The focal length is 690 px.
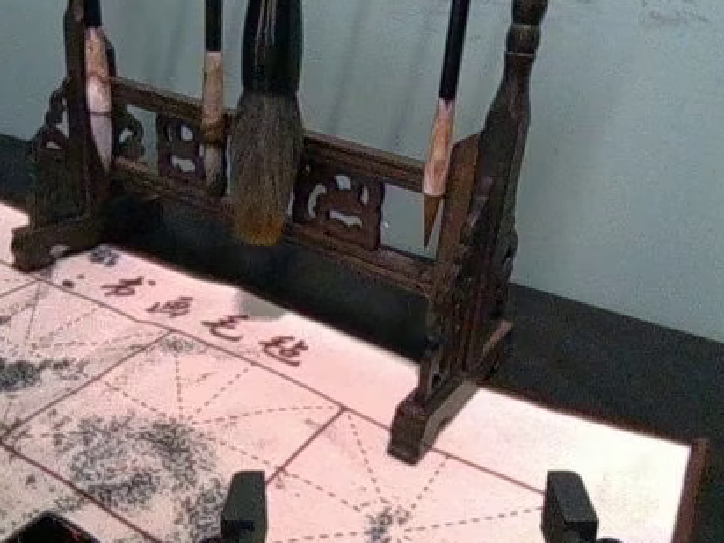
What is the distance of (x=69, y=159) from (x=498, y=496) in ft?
0.97

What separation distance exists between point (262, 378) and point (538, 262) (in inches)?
7.50

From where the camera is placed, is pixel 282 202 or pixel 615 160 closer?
pixel 282 202

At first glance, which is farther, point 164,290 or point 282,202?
point 164,290

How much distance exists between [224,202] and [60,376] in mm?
114

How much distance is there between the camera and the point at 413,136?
42.7cm

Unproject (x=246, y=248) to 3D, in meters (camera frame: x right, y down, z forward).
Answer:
(-0.072, -0.014, 0.439)

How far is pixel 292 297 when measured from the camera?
1.275ft

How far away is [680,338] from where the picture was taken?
0.38 m

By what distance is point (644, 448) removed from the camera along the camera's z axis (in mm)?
292

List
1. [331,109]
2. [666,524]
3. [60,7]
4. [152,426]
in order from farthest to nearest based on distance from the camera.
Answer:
[60,7], [331,109], [152,426], [666,524]

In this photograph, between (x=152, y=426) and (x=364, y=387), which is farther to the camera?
(x=364, y=387)

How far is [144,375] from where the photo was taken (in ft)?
1.04

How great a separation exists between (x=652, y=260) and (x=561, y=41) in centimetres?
13.2

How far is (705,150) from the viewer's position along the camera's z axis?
0.36 meters

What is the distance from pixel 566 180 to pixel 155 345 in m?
0.24

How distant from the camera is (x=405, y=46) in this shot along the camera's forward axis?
1.348ft

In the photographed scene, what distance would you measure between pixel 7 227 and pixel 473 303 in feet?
1.03

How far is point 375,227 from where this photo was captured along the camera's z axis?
316 millimetres

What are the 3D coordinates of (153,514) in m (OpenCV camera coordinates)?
(-0.074, 0.087, 0.248)

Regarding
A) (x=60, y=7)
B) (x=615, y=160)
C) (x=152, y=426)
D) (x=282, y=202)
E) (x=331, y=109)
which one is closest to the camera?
(x=152, y=426)

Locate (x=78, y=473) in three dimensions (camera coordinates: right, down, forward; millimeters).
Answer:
(-107, 76, 262)

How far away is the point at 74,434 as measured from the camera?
0.28 metres
